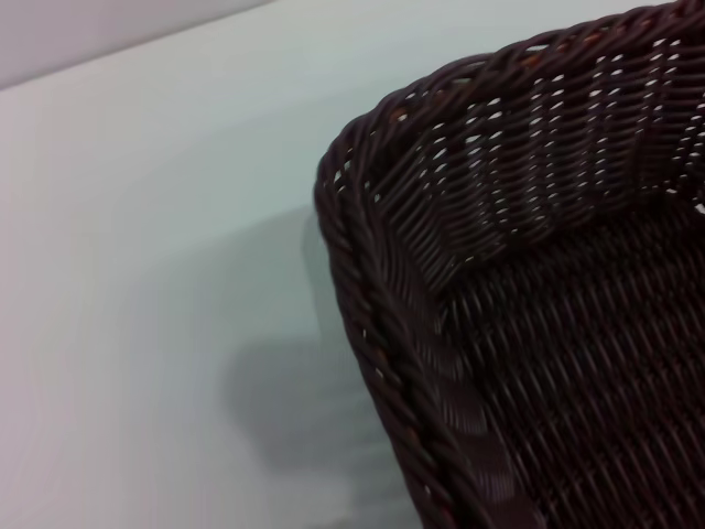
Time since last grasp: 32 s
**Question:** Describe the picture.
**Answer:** A dark brown woven basket with a braided rim sits on a plain white surface, seen from above.

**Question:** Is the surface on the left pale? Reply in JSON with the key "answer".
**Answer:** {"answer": "yes"}

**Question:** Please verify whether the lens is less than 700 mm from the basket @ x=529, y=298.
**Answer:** yes

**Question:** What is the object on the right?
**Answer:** It is a dark brown woven basket.

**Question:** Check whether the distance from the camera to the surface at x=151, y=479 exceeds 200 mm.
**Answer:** yes

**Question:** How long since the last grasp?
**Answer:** It has been 32 seconds since the last grasp.

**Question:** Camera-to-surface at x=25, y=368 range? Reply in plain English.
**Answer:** It's roughly 330 mm from the lens.

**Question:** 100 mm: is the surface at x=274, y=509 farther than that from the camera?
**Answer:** yes

